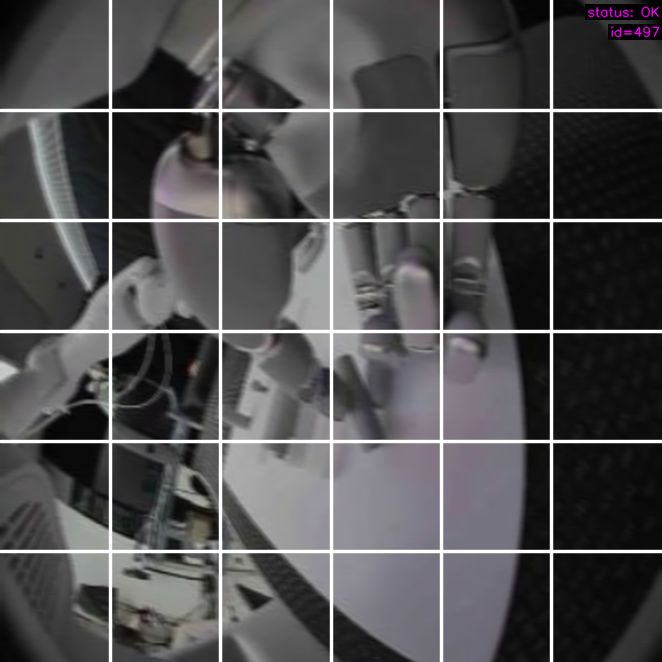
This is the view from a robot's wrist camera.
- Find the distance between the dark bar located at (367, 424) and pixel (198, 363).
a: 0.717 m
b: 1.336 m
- b: 1.336 m
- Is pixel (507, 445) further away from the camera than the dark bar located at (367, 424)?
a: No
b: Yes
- a: No
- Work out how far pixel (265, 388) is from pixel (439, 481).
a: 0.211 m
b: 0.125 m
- a: 0.211 m
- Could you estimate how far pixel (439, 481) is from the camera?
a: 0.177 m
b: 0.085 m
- b: 0.085 m
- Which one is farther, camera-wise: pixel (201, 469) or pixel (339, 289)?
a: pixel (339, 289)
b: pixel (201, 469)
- b: pixel (201, 469)
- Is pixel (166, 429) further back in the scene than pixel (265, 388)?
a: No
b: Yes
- b: Yes
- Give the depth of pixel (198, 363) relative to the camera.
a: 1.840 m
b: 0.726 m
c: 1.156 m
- c: 1.156 m
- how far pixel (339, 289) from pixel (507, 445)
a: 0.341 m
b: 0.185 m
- b: 0.185 m
